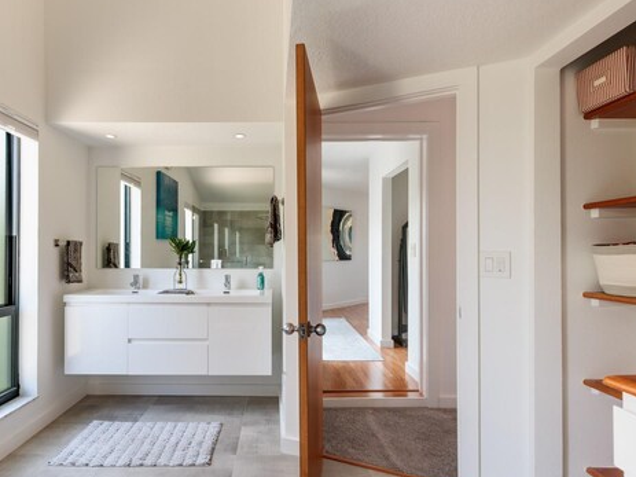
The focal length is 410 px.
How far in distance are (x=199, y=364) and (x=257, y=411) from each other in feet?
1.89

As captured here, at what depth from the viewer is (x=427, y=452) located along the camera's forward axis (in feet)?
8.11

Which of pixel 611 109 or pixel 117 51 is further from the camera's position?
pixel 117 51

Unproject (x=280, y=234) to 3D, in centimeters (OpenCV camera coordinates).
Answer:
(-31, -3, 326)

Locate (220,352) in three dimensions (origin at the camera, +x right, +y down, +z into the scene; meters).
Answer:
(-0.70, 0.82, 2.84)

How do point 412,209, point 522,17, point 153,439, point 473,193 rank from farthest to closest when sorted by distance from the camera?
point 412,209
point 153,439
point 473,193
point 522,17

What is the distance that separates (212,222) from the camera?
3.42m

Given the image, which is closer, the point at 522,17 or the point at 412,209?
the point at 522,17

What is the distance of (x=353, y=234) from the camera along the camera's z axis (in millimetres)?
8597

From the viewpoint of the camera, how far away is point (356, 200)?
28.0 feet

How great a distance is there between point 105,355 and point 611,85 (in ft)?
10.4

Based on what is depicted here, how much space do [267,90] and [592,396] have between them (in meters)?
2.46

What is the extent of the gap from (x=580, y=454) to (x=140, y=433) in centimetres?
240

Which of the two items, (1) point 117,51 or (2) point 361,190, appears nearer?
(1) point 117,51

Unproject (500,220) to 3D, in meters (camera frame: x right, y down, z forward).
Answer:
(0.84, -0.08, 2.03)

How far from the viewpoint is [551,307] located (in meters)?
1.92

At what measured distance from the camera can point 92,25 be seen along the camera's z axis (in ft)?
8.85

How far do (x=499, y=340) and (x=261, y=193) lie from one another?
2.13 metres

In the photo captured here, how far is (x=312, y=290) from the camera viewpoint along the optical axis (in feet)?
6.14

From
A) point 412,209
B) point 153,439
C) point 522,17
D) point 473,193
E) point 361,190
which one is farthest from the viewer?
point 361,190

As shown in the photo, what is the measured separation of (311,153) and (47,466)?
2.20m

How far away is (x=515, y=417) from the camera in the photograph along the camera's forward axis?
6.46 feet

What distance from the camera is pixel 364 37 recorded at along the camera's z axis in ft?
5.96
